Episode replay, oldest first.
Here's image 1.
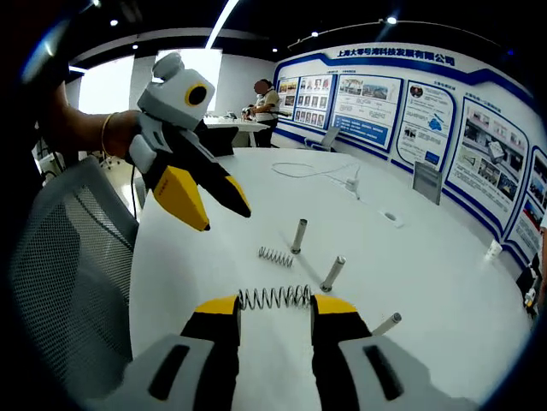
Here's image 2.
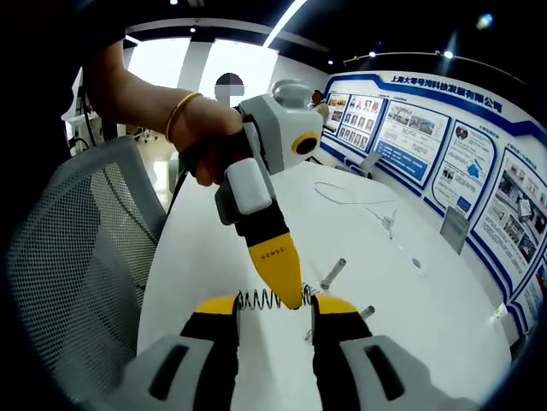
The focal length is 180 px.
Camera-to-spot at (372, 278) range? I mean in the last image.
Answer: Roughly 0.30 m from the viewpoint.
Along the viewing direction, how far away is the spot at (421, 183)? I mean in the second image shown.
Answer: 1.71 m from the camera.
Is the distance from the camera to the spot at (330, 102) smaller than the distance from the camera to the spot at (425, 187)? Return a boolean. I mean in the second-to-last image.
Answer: False
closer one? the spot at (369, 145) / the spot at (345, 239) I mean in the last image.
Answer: The spot at (345, 239) is in front.
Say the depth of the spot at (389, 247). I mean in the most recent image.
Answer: I'd say 0.41 m.
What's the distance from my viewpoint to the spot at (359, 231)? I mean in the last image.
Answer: 0.44 m.
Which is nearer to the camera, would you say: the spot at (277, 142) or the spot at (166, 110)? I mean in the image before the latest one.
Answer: The spot at (166, 110) is closer to the camera.
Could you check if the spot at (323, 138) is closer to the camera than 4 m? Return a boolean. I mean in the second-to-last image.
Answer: True
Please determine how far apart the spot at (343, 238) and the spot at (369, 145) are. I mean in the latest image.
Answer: ~2.93 m
